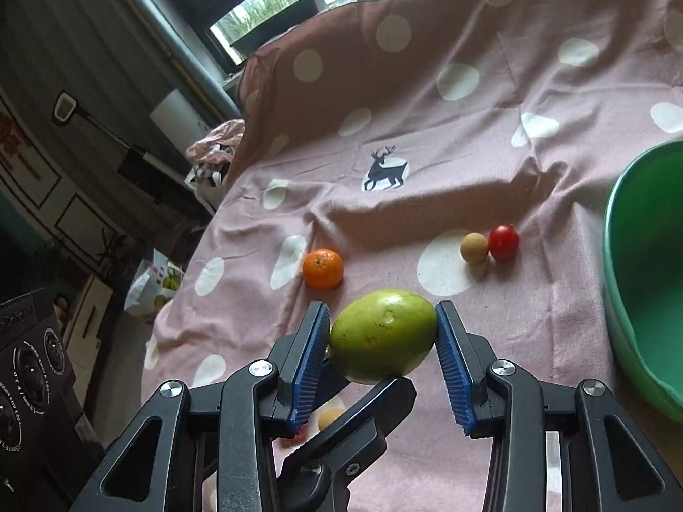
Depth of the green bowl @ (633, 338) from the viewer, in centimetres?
10.5 centimetres or so.

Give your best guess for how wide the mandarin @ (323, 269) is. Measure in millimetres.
Something like 43 millimetres.

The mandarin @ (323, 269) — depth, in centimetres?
About 30.2 centimetres.

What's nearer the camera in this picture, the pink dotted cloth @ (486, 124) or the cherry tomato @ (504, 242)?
Looks like the cherry tomato.

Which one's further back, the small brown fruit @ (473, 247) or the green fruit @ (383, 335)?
The small brown fruit is farther.

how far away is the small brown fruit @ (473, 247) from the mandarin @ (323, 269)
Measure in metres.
I get 0.144 metres.

